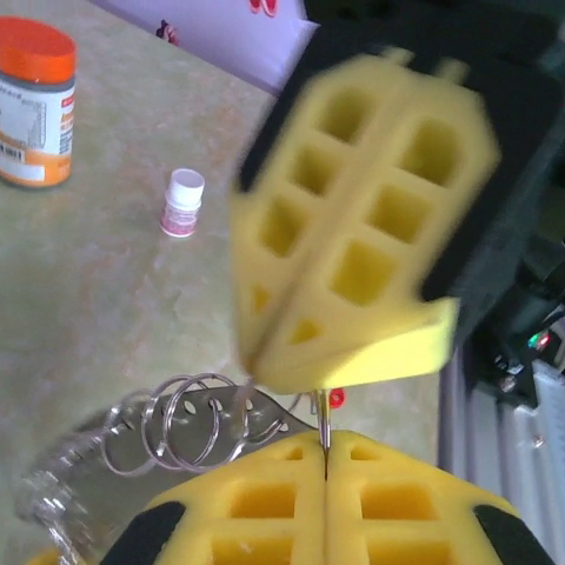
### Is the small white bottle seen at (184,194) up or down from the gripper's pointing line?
down

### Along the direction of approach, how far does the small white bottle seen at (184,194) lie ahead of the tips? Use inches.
10.7

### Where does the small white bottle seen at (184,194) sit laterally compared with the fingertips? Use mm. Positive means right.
-112

